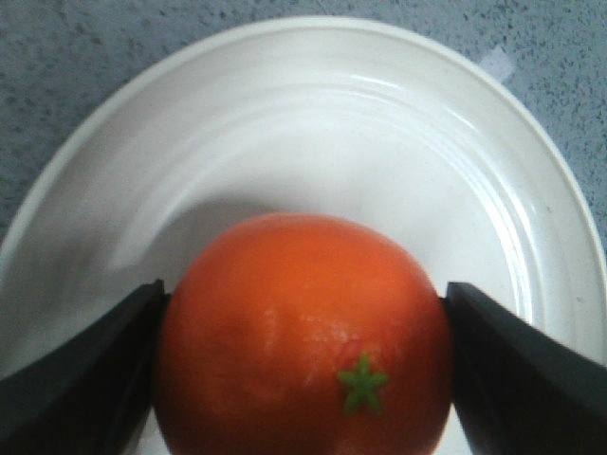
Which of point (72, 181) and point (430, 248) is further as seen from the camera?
point (430, 248)

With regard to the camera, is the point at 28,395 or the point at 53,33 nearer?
the point at 28,395

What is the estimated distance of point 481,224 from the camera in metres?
0.183

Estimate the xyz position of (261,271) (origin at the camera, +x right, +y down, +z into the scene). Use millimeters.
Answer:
(-9, 13, 92)

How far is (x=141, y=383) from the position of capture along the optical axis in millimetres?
95

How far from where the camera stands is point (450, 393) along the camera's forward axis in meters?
0.101

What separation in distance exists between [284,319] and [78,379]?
0.114ft

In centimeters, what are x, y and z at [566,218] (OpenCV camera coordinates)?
(9.8, 0.4, 17.4)

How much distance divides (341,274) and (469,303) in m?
0.028

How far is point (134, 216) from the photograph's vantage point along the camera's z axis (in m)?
0.138

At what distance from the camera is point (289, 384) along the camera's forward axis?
0.083 metres

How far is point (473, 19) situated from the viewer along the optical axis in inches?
7.87

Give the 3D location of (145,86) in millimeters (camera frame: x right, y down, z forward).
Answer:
(-40, -30, 118)

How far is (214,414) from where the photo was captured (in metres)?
0.085

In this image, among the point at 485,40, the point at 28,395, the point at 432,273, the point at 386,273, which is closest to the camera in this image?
the point at 28,395

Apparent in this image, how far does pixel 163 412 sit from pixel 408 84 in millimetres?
127

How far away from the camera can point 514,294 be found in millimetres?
184

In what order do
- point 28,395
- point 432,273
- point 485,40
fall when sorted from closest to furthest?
1. point 28,395
2. point 432,273
3. point 485,40

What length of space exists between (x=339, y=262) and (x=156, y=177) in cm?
6.8

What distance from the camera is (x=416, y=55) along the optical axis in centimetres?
15.5

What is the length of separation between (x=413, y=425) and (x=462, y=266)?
102mm

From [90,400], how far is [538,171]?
0.532 ft

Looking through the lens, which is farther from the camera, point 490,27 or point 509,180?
point 490,27
